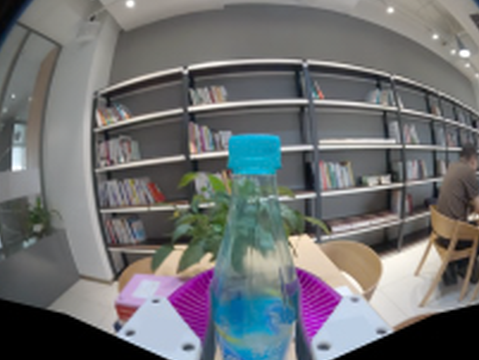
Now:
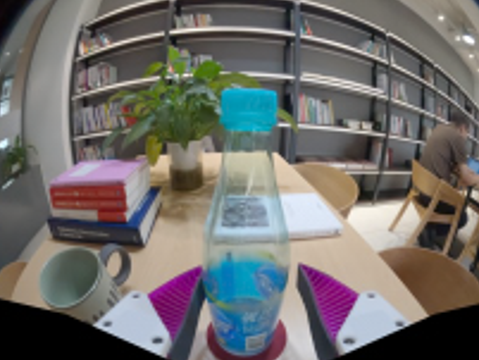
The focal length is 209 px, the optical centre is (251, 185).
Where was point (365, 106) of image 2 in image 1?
[381, 158]
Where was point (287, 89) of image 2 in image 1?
[306, 158]
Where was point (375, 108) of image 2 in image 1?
[390, 158]
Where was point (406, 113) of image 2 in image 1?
[419, 154]
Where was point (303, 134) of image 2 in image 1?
[327, 201]
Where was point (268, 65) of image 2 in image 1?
[285, 135]
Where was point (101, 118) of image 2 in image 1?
[127, 192]
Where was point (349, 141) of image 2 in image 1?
[370, 198]
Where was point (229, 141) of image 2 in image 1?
moved
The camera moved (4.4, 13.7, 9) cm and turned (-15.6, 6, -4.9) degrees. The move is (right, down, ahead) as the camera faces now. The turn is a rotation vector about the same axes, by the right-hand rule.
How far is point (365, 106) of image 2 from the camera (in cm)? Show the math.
Same point in image 1: (381, 158)
Lens distortion: too large to triangulate
Depth ≈ 197.5 cm
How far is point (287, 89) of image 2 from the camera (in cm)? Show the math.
Same point in image 1: (306, 158)
Lens distortion: too large to triangulate
Depth ≈ 182.0 cm
